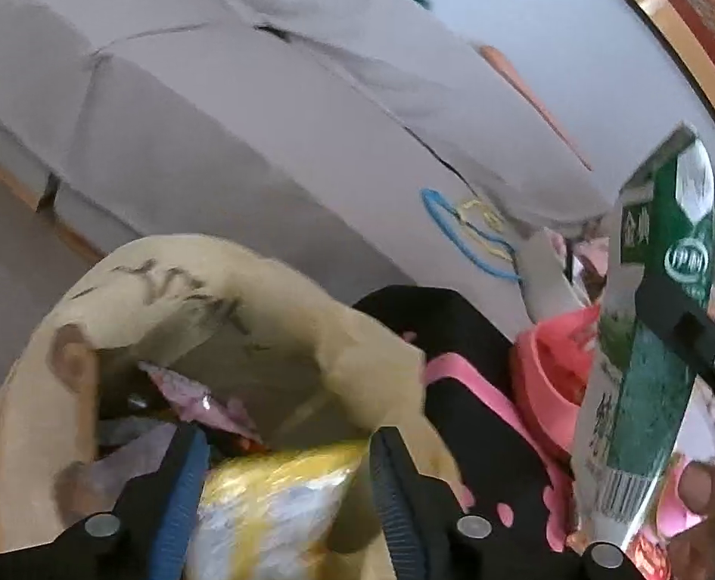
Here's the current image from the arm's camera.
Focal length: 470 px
[request] Nearer to camera: point (122, 306), or point (206, 344)?
[reply] point (122, 306)
[request] Nearer to camera: point (129, 260), or point (119, 376)?
[reply] point (129, 260)
[request] Nearer to camera: point (473, 491), or point (259, 196)?
[reply] point (473, 491)
[request] Point (291, 419) is how far from the camera?
[reply] 300 millimetres
[request] Distance, point (206, 344) to point (291, 419)?
[reply] 82 millimetres
